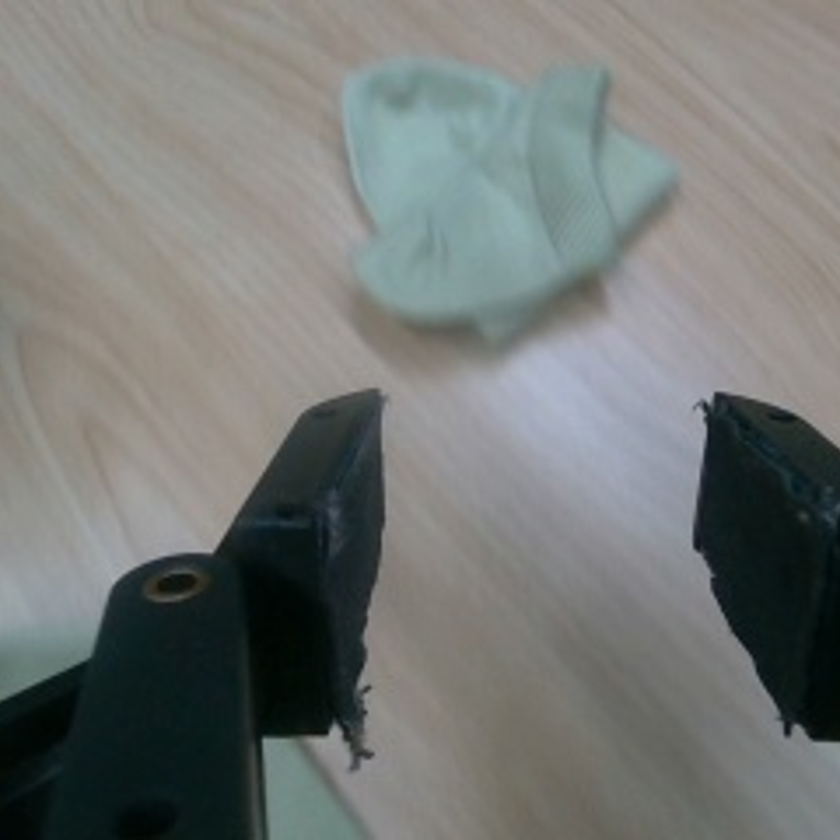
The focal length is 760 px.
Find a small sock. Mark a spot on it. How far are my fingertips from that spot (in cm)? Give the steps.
Where the fingertips would meet: at (528, 463), depth ≈ 11.2 cm
Small sock: at (509, 190), depth ≈ 21.9 cm
Ahead = object depth - fingertip depth = 21.9 - 11.2 = 10.7 cm
Right of the fingertips ≈ 0.3 cm
Down from the fingertips ≈ -7.2 cm
Straight-line distance = sqrt(ahead^2 + right^2 + down^2) = sqrt(10.7^2 + 0.3^2 + (-7.2)^2) = 12.9 cm
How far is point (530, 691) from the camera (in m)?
0.173
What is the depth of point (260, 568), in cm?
7.4
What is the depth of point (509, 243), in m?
0.212
